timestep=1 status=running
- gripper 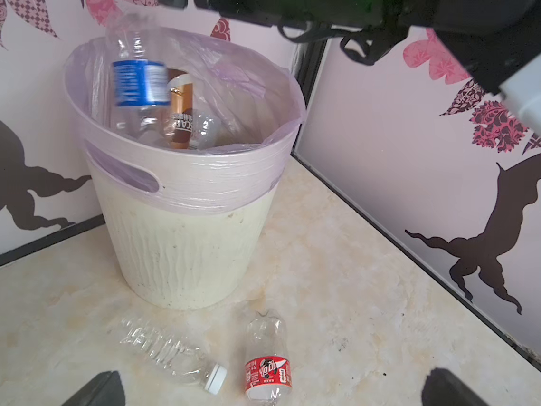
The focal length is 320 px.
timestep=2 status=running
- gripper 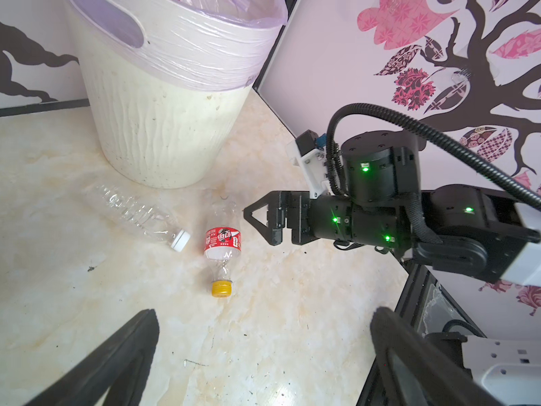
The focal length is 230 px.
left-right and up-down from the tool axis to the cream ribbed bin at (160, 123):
13.1 centimetres to the left, 3.2 centimetres up
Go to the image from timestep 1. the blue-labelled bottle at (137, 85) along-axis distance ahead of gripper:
28.8 centimetres
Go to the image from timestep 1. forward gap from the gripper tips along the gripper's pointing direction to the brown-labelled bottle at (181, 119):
38.4 centimetres
